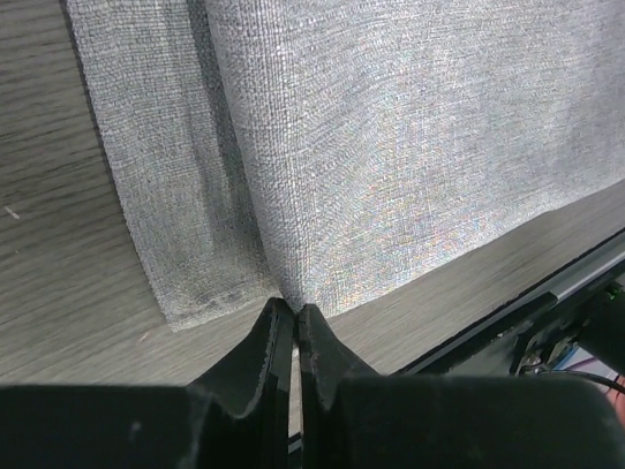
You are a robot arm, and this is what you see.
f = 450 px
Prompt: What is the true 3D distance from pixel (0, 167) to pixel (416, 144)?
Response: 0.126m

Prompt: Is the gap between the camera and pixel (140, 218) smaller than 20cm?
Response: yes

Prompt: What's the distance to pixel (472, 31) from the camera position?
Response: 0.154m

